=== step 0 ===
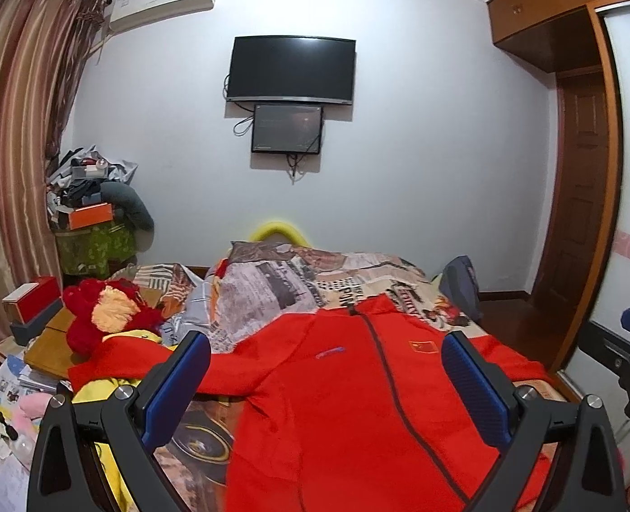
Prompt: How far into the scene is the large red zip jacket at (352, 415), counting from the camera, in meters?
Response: 0.38 m

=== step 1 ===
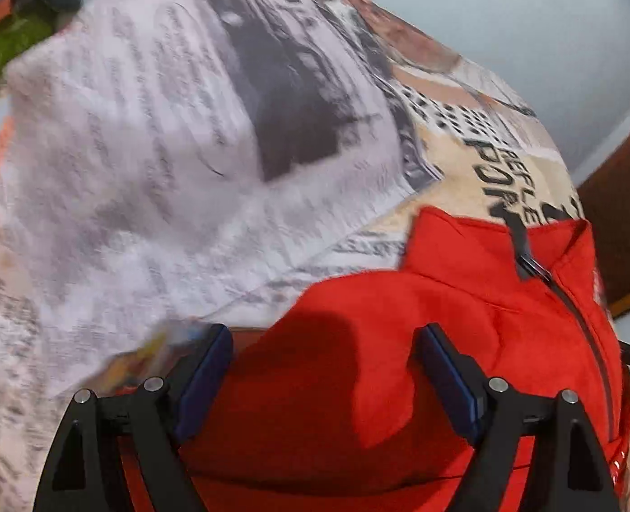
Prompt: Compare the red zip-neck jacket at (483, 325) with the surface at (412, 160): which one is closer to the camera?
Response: The red zip-neck jacket at (483, 325)

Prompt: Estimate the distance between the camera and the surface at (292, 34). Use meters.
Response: 0.14 m

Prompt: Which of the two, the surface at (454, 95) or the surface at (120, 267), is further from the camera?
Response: The surface at (454, 95)

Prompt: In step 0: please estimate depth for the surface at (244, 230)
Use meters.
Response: 1.66 m

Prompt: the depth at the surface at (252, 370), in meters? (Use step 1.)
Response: 0.10 m

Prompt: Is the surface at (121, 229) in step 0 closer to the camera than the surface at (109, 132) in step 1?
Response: No

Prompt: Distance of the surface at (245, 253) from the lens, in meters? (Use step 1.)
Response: 0.14 m

